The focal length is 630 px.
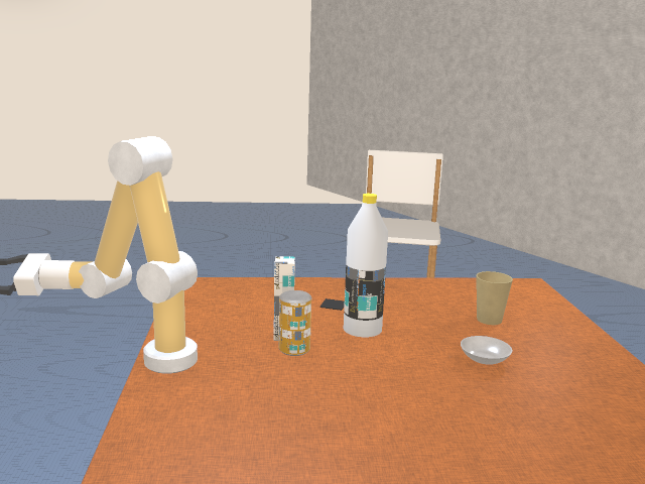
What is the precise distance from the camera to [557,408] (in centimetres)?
111.9

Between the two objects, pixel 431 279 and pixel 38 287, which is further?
pixel 431 279

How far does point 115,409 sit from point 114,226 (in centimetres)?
36.4

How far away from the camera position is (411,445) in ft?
3.282

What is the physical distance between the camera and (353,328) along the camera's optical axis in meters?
1.381

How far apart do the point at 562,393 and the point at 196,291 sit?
2.965 feet

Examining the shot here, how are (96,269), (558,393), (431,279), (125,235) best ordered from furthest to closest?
(431,279) → (96,269) → (125,235) → (558,393)

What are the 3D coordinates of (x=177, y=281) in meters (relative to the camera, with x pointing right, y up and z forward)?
(-0.268, -0.074, 1.157)

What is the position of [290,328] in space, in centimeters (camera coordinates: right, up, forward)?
(-6.4, -17.4, 126.2)

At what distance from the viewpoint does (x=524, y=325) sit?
1471 millimetres

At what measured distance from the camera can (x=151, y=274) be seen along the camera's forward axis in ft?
3.773

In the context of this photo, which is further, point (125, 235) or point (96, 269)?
point (96, 269)

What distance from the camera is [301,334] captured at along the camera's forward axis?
1269 millimetres

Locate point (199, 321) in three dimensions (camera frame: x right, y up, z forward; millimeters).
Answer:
(-283, -181, 1435)

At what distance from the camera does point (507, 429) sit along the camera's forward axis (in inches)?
41.44

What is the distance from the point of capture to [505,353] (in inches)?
50.87

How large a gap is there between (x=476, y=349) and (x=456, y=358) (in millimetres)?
58

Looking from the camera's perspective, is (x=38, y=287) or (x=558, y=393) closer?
(x=558, y=393)

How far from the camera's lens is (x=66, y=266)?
1.371 metres

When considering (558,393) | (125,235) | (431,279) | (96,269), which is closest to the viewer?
(558,393)

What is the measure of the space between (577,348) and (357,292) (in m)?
0.495

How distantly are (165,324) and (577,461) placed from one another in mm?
750

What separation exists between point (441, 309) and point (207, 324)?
0.573 meters
